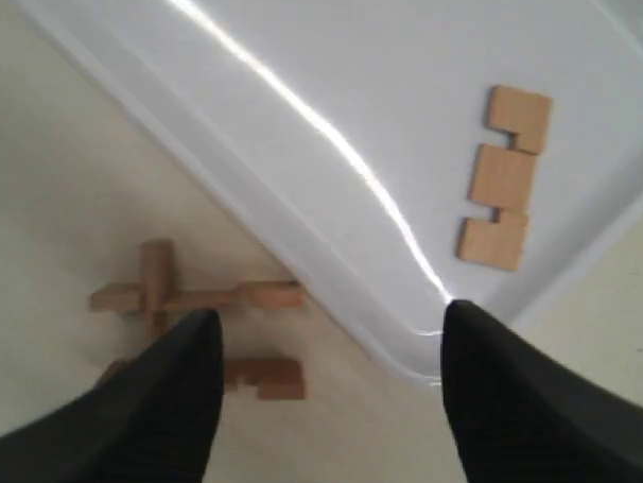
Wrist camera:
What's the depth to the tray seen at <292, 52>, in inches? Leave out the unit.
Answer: 8
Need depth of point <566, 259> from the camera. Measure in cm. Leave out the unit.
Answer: 23
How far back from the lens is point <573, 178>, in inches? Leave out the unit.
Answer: 9
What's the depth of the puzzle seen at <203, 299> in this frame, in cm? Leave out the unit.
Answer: 21
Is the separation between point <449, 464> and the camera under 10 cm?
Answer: No
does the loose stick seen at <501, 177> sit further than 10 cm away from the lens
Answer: Yes
